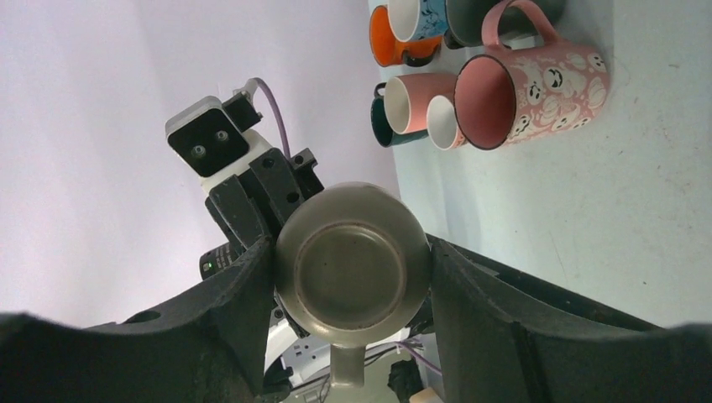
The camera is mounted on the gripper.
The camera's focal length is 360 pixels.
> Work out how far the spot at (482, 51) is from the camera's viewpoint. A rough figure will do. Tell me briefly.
Maybe 481 mm.
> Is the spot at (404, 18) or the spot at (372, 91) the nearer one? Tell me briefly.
The spot at (404, 18), it seems.
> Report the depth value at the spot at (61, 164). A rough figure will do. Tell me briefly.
665 mm or so.
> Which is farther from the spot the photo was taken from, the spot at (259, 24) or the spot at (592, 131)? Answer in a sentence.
That's the spot at (259, 24).
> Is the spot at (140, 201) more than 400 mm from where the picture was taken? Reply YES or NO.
YES
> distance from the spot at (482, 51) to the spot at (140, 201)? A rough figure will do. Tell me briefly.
Close to 677 mm.
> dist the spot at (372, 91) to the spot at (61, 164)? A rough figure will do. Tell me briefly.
644 mm
